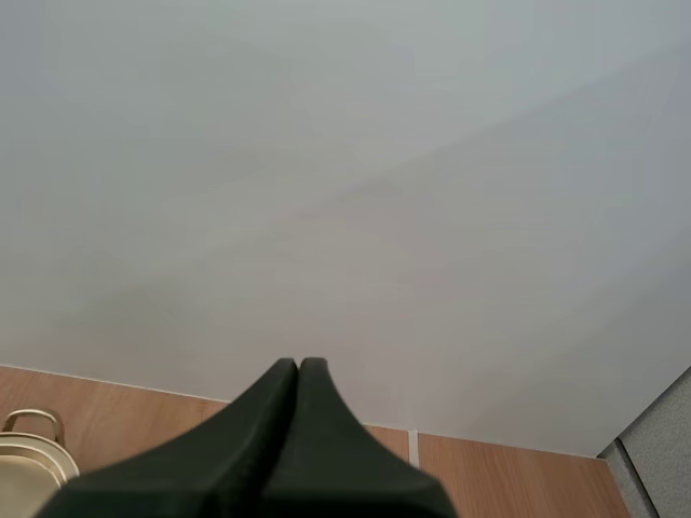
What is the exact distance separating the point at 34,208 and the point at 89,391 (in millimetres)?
260

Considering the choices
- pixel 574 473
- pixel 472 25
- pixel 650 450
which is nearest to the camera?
pixel 472 25

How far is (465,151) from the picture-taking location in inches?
12.76

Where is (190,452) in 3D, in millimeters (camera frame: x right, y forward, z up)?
(-23, 61, -28)

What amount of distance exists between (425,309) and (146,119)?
0.302 meters

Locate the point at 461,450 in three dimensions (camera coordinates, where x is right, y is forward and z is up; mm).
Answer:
(149, 546, -246)

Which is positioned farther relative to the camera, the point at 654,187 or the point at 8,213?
the point at 8,213

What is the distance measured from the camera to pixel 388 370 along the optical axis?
1.595 feet

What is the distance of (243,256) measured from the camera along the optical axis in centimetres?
39.9

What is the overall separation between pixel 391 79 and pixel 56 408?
1.745 ft

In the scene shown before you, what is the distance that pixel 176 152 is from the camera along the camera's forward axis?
339 millimetres

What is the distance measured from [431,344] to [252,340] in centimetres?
19.9

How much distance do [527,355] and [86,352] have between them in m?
0.518

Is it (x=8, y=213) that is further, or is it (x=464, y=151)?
(x=8, y=213)

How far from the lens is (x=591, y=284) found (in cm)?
39.3

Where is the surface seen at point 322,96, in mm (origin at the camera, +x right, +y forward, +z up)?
(-19, 305, 122)

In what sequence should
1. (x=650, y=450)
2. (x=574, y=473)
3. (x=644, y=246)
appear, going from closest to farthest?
(x=644, y=246) → (x=650, y=450) → (x=574, y=473)

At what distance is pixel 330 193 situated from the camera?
1.155 feet

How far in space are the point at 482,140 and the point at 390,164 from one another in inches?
2.83

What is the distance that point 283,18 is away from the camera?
0.906ft

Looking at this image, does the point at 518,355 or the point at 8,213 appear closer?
the point at 8,213

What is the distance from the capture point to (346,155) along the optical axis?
0.331m

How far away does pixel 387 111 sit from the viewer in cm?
30.9
